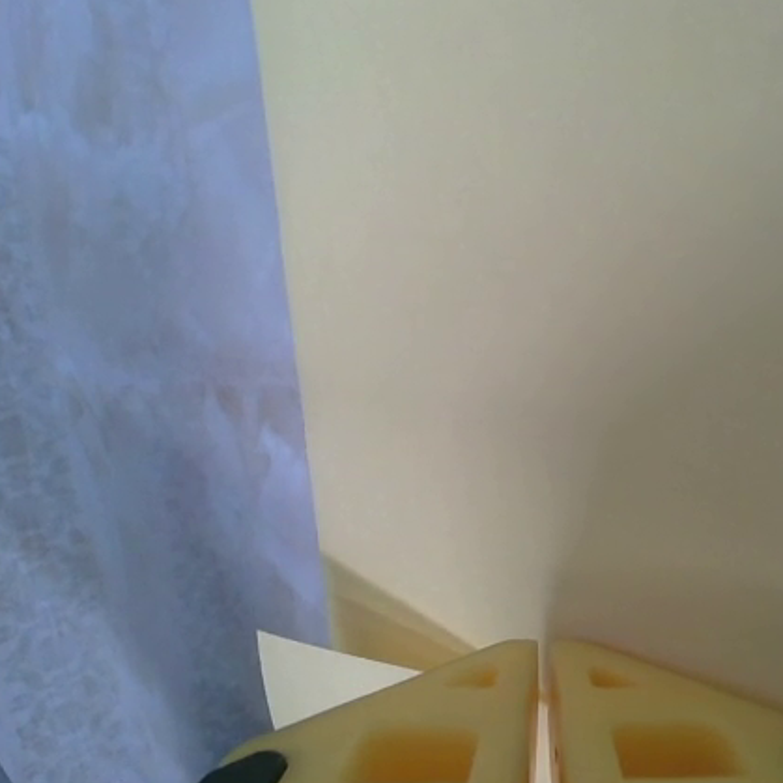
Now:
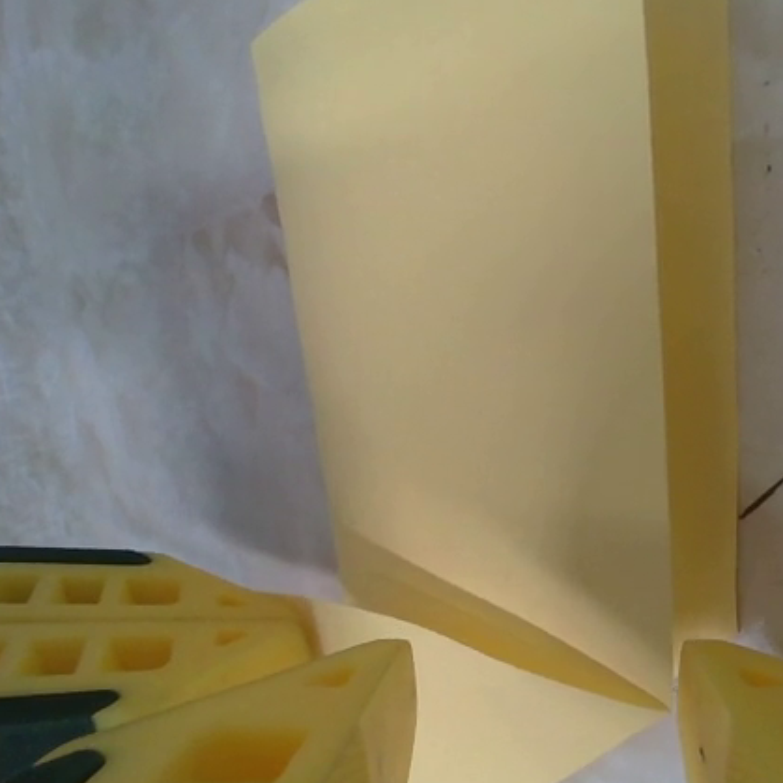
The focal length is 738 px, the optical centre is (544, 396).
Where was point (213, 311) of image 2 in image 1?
[242, 487]
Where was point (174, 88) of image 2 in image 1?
[198, 210]
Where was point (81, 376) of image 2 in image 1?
[77, 486]
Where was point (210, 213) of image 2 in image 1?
[241, 375]
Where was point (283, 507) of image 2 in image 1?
hidden
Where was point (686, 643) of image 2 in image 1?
on the gripper
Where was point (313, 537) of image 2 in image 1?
out of view
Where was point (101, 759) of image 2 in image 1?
on the gripper
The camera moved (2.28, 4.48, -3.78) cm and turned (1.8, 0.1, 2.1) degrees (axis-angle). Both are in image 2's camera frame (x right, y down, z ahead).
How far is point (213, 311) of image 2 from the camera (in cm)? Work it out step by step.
In image 1: (242, 487)
Lens distortion: small
Without the rotation = (242, 487) rotated by (-1.8, -0.1, -2.1) degrees = (243, 522)
Parallax in y = 522 - 311 = 211 px
Pixels from centre = 522 - 396 = 126 px
Depth = (focal length * move down - pixels from centre * move ahead) / parallax = (738 * 4.48 - 126 * (-3.78)) / 211 = (3306.24 - (-476.28)) / 211 = 3782.52 / 211 = 17.9 cm
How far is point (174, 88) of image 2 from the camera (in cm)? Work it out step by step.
In image 1: (198, 210)
Lens distortion: small
Without the rotation = (198, 210) rotated by (-1.8, -0.1, -2.1) degrees = (193, 247)
Parallax in y = 247 - 88 = 159 px
Pixels from centre = 247 - 396 = -149 px
Depth = (focal length * move down - pixels from centre * move ahead) / parallax = (738 * 4.48 - (-149) * (-3.78)) / 159 = (3306.24 - 563.22) / 159 = 2743.02 / 159 = 17.3 cm
